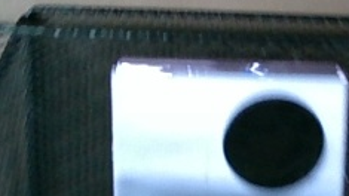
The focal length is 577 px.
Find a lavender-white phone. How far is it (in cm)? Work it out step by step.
Pixel: (230, 190)
Edge pixels: (113, 190), (344, 195)
Span in pixels = √((344 - 113)² + (195 - 190)²) = 231 px
Real span ≈ 9.6 cm
Depth = focal length · real span / span in pixels = 577 · 9.6 / 231 = 24.0 cm
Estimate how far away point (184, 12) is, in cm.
25.9
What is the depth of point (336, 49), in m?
0.257
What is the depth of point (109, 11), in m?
0.260
